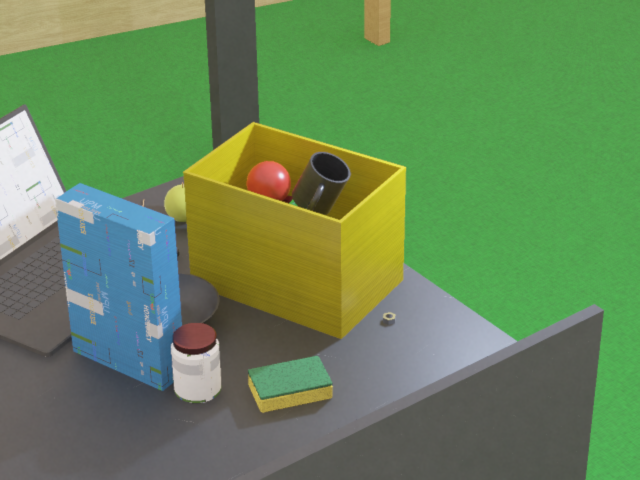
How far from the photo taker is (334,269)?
2381 millimetres

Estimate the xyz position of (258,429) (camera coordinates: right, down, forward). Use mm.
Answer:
(-91, 281, 2257)

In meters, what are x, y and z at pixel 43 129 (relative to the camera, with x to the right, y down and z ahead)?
(-0.790, -0.316, 4.353)

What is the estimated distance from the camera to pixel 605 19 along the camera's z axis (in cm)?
494.8

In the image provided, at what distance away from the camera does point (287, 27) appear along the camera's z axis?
492.2cm

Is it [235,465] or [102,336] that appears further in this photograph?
[102,336]

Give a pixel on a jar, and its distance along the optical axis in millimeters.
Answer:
(196, 363), 2263 millimeters

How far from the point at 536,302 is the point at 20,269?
1.43 metres

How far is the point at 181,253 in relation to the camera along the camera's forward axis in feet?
8.74

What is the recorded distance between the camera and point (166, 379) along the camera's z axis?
7.660ft

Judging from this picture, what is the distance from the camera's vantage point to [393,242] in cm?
251.1

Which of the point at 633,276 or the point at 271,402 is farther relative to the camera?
the point at 633,276

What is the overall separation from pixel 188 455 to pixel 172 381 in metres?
0.17

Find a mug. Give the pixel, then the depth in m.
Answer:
[321,183], 2.423 m

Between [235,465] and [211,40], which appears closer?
[235,465]

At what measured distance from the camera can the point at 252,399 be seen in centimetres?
231.8

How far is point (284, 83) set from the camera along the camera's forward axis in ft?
15.04

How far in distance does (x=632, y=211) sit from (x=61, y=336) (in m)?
1.95

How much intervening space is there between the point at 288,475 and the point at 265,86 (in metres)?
2.71
